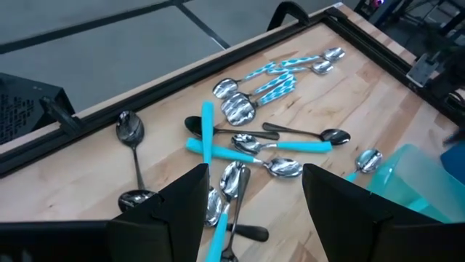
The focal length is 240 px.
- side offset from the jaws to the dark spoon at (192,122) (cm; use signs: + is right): -8
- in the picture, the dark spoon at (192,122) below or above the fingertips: above
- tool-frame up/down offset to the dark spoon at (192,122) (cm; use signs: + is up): -6
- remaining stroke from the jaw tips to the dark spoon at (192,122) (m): 0.26
